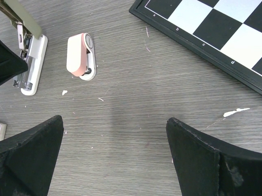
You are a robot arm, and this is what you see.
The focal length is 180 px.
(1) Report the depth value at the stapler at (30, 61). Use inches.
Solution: 10.6 inches
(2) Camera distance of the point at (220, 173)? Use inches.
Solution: 3.0 inches
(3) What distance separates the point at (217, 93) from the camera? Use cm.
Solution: 21.3 centimeters
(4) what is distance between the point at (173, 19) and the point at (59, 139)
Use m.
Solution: 0.184 meters
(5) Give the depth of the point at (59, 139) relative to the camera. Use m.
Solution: 0.138 meters
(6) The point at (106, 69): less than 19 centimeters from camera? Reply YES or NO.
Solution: NO
